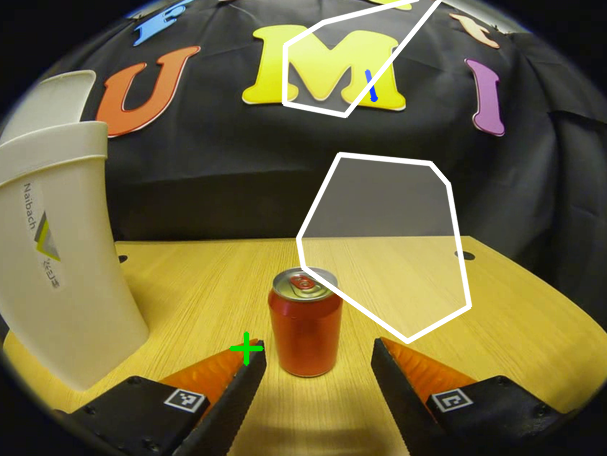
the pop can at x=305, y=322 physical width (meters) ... 0.055
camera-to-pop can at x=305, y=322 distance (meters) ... 0.161
